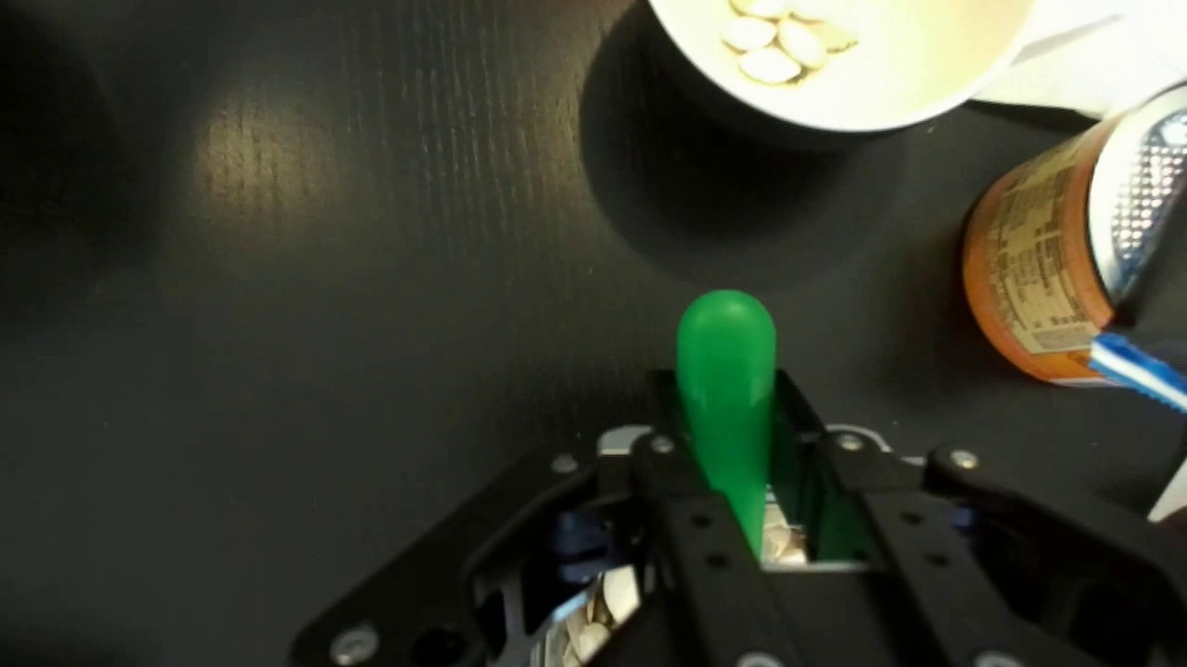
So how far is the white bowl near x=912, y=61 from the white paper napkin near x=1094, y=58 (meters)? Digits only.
0.089
